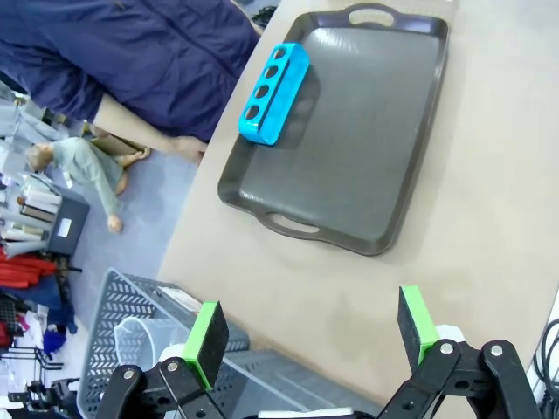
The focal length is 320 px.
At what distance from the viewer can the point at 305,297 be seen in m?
0.420

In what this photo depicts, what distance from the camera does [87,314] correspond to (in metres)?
2.178

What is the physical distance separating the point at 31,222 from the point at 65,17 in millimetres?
2397

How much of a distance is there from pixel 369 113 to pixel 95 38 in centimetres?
49.8

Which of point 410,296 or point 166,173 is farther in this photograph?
point 166,173

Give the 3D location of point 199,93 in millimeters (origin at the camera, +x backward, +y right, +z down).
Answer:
(-620, -173, -254)

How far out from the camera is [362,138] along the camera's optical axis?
0.431 metres

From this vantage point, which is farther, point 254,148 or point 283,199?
point 254,148

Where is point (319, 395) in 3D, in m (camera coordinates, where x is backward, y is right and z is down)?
(-0.309, 0.041, 0.200)

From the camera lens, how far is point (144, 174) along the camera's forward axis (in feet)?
7.143

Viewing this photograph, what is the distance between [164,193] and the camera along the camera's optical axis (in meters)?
2.004

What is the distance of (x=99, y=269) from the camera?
220.1cm

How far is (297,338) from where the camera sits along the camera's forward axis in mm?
411

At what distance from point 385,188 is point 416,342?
0.325 meters

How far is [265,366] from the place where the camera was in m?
0.343

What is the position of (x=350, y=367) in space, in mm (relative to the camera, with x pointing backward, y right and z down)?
(-367, 88, 196)

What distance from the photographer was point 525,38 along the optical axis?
0.339m

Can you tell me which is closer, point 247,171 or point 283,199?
point 283,199

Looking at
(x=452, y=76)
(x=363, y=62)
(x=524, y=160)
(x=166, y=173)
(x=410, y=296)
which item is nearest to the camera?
(x=410, y=296)

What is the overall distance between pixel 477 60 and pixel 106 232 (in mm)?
2555

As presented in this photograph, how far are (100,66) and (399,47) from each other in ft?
1.754

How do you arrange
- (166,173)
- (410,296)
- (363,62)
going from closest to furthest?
(410,296) → (363,62) → (166,173)

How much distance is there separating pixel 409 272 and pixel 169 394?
1.115 feet
